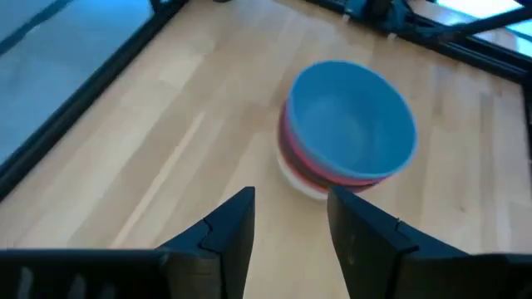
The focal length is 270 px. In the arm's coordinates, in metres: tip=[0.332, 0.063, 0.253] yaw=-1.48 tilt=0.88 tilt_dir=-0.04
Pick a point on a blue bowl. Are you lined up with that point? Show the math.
Blue bowl: at (350, 115)
Where the gripper would land, going straight down: (245, 271)
Error right in the image: about 0.124 m
Error up in the image: about 0.183 m
Image right, in the arm's axes = (cos(yaw), sin(yaw)) = (cos(-1.48), sin(-1.48)) = (0.091, -0.996)
Image up, in the arm's axes = (-sin(yaw), cos(yaw)) = (0.996, 0.091)
Move = error right * image right + error up * image up = 0.124 * (0.091, -0.996) + 0.183 * (0.996, 0.091) = (0.194, -0.107) m
Target = tip + move = (0.332, 0.063) + (0.194, -0.107) = (0.526, -0.044) m
Length of the move = sqrt(0.194^2 + (-0.107)^2) = 0.222 m
Lined up (within 0.02 m)? 0.222 >= 0.02, so no
